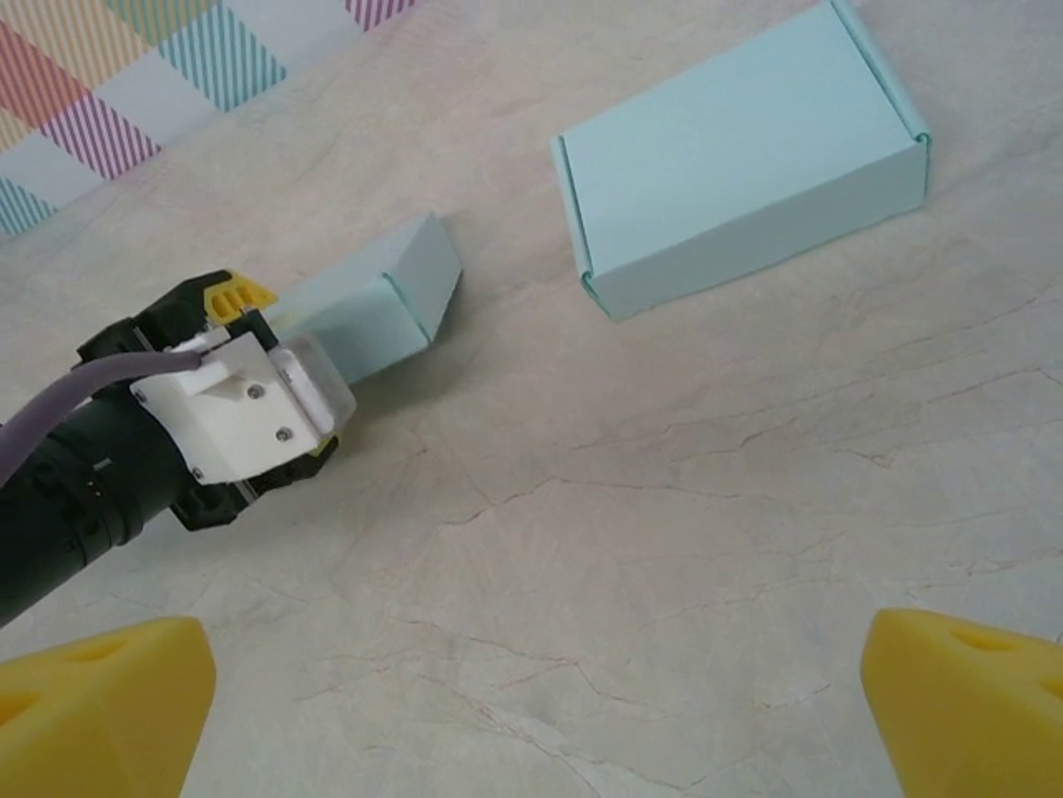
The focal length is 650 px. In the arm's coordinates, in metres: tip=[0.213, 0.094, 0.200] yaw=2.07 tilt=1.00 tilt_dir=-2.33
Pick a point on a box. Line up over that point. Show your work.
Box: pixel (748, 158)
Where the gripper would land: (751, 699)
Offset right in the image ≈ 0.040 m
Offset up in the image ≈ 0.217 m
Image right, in the arm's axes = (cos(yaw), sin(yaw)) = (cos(2.07), sin(2.07)) = (-0.479, 0.878)
Image up, in the arm's axes = (-sin(yaw), cos(yaw)) = (-0.878, -0.479)
Move = offset right * image right + offset up * image up = 0.040 * (-0.479, 0.878) + 0.217 * (-0.878, -0.479) = (-0.210, -0.069) m
New position = tip + move = (0.213, 0.094) + (-0.210, -0.069) = (0.003, 0.025) m
Distance to move = sqrt((-0.210)^2 + (-0.069)^2) = 0.221 m
Lined up before the move (within 0.02 m)? 0.221 >= 0.02, so no
